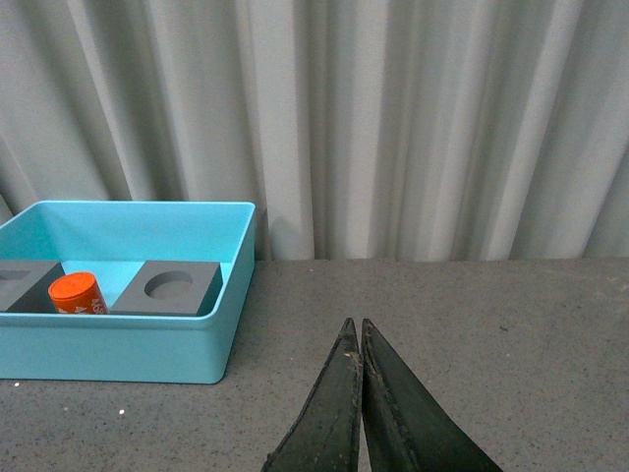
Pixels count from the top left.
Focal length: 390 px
Operator: What's the camera depth reading for the spot at [418, 290] in millimetres?
Robot: 546mm.
Operator: What's the camera depth reading for the spot at [577, 350] in millimetres?
Robot: 447mm.
Operator: What's the camera depth reading for the spot at [550, 197] in millimetres?
Robot: 575mm.
Operator: What's the camera depth reading for the spot at [105, 81] in millimetres?
Robot: 465mm.
Operator: What's the camera depth reading for the spot at [133, 88] in millimetres?
Robot: 504mm.
Operator: What's the camera depth reading for the spot at [408, 320] in millimetres?
Robot: 493mm.
